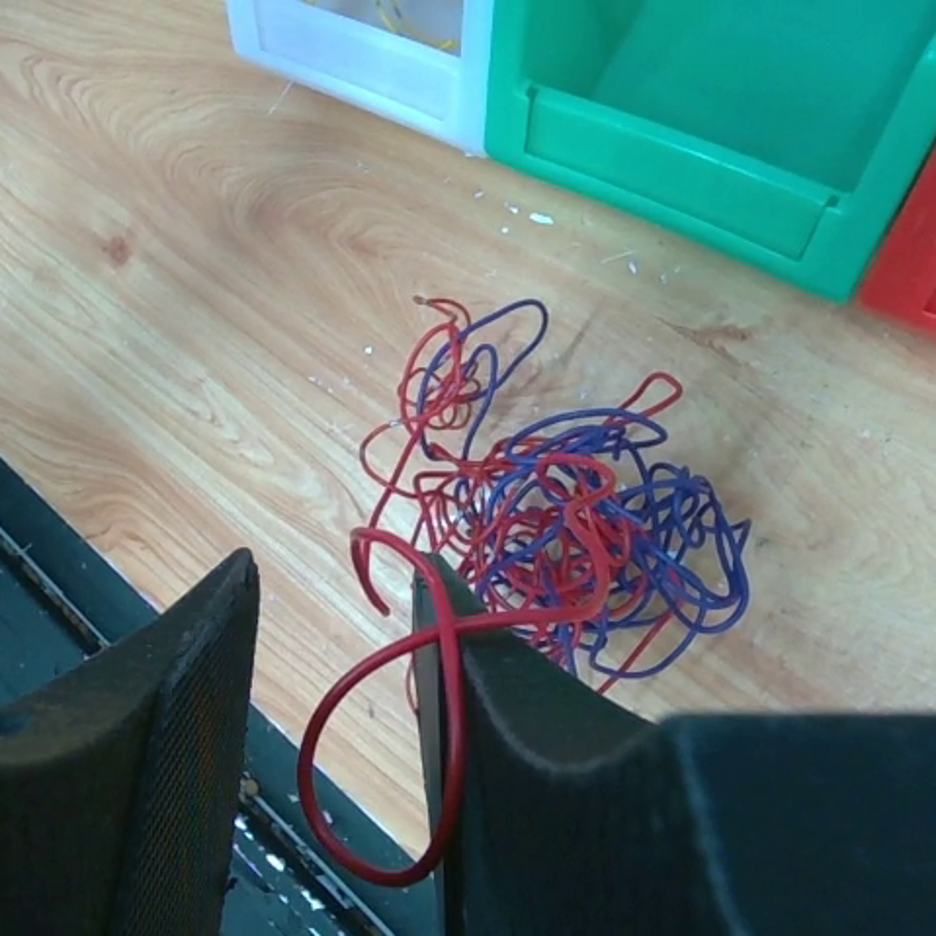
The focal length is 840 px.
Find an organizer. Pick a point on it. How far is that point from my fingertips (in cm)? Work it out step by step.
Where the fingertips would meet: pixel (337, 575), depth ~ 14.9 cm
Organizer: pixel (739, 116), depth ~ 26.9 cm
Ahead = object depth - fingertip depth = 26.9 - 14.9 = 12.0 cm
Right of the fingertips ~ 12.4 cm
Down from the fingertips ~ -13.2 cm
Distance = sqrt(ahead**2 + right**2 + down**2) = sqrt(12.0**2 + 12.4**2 + (-13.2)**2) = 21.7 cm
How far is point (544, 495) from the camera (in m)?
0.272
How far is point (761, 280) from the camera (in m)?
0.262
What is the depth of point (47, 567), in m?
0.396
